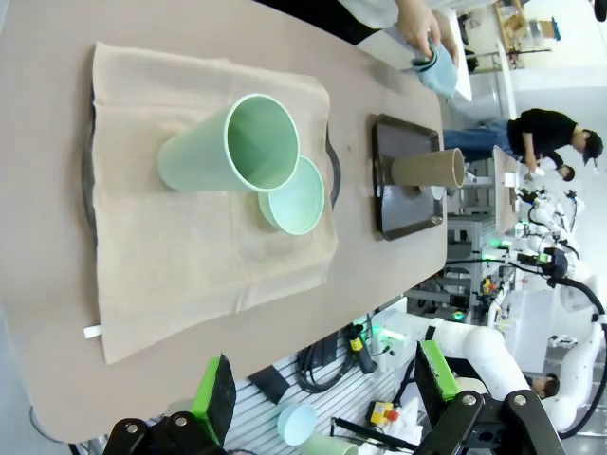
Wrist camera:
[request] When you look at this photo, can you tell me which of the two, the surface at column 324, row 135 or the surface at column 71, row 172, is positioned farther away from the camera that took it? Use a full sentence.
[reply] Measured from the camera, the farther of the surface at column 324, row 135 and the surface at column 71, row 172 is the surface at column 324, row 135.
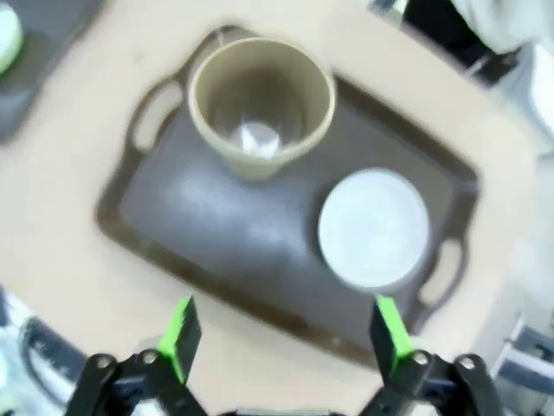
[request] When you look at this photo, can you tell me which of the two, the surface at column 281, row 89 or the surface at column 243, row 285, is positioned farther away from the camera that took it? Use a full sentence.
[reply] Measured from the camera, the farther of the surface at column 281, row 89 and the surface at column 243, row 285 is the surface at column 243, row 285.
